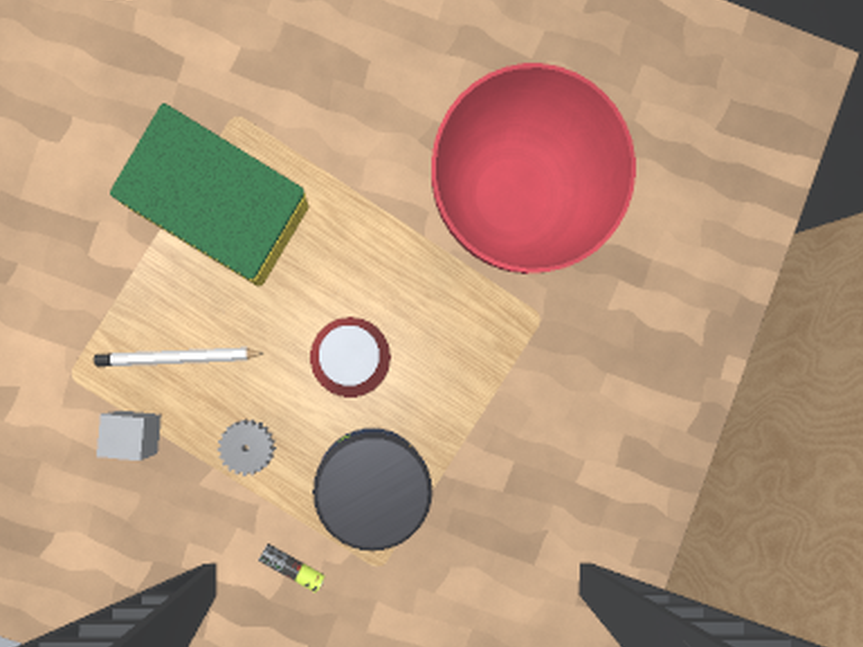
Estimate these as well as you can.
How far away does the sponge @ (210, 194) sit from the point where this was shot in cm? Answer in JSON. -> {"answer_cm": 33.3}
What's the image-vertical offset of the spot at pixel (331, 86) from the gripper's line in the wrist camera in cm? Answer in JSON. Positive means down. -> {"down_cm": -27.5}
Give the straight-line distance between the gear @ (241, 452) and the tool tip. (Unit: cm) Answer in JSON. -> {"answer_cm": 25.2}
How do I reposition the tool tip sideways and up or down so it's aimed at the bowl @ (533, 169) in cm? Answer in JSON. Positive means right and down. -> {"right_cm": 11.9, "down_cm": -21.4}
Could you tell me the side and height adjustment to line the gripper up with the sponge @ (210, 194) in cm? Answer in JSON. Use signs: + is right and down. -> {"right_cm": -11.4, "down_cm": -18.1}
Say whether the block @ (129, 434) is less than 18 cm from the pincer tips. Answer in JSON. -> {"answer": false}
